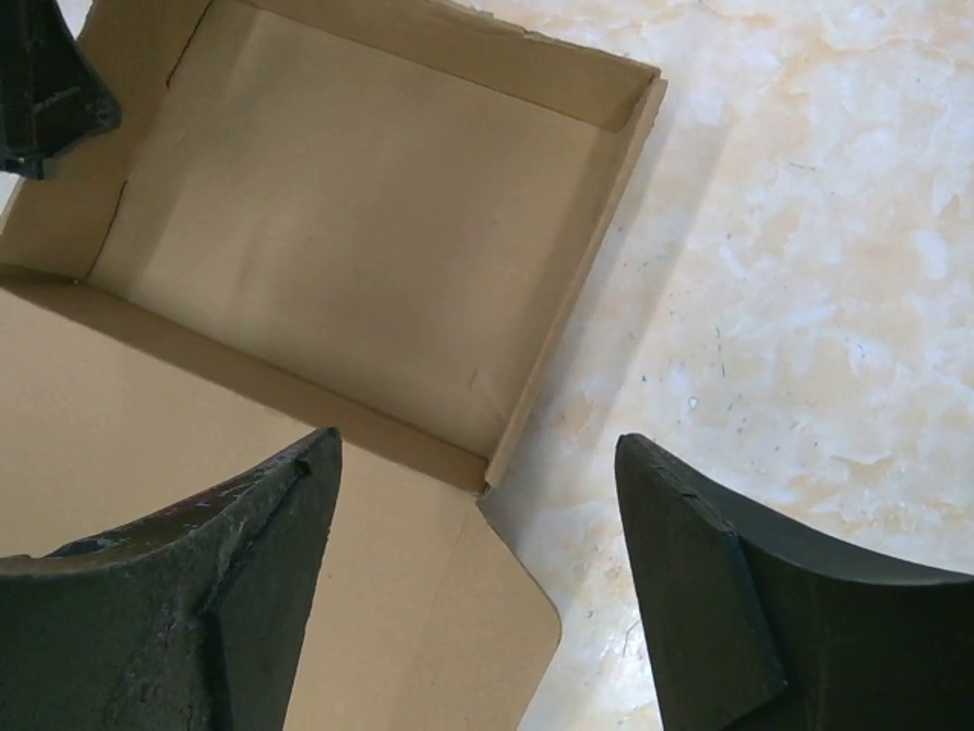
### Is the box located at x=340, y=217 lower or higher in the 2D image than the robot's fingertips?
In the 2D image, the box located at x=340, y=217 appears higher than the robot's fingertips.

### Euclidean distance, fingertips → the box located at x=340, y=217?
Something like 20.7 cm.

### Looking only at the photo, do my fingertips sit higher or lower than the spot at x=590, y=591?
In the photo, the fingertips appear higher than the spot at x=590, y=591.

